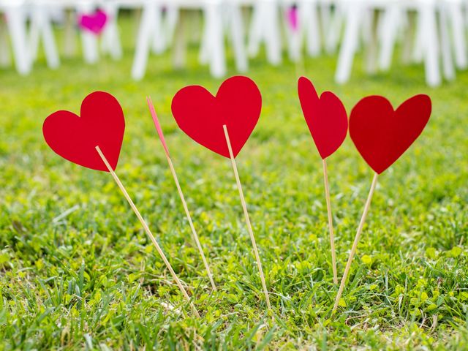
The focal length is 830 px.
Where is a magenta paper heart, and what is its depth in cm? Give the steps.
Pixel: (93, 22)
Endpoints: (80, 25), (107, 19)
Span in pixels = √((107 - 80)² + (25 - 19)²) = 28 px
Physical span ≈ 10.5 cm
Distance = focal length × physical span / span in pixels = 830 × 10.5 / 28 = 311.2 cm
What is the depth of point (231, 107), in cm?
140.0
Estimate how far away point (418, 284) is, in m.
1.462
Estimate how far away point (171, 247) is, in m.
1.619
